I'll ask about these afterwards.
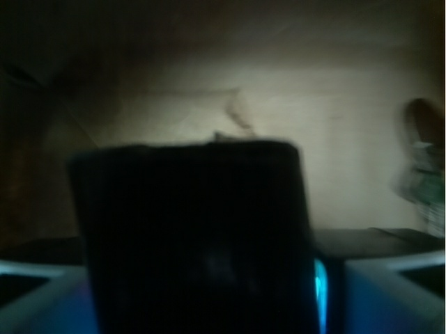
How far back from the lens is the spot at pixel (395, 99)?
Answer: roughly 8.9 cm
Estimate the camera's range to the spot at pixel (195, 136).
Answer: roughly 9.5 cm
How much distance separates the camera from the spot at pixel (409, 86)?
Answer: roughly 8.8 cm
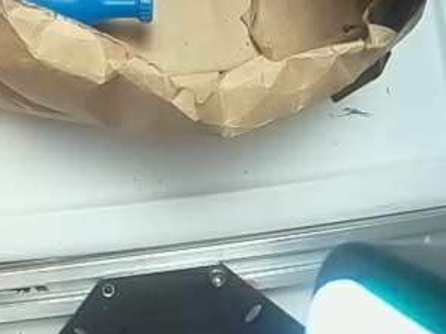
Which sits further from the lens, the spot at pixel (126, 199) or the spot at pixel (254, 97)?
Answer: the spot at pixel (126, 199)
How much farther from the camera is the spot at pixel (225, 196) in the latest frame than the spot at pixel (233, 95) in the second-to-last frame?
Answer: 19.6 cm
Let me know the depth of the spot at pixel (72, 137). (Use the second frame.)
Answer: roughly 27.2 cm
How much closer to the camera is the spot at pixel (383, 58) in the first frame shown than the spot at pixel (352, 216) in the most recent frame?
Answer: 21.8 cm
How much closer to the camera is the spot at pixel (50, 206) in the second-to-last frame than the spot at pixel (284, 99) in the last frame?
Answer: 9.6 cm
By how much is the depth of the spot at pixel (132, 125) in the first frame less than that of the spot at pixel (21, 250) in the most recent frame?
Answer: 17.2 cm
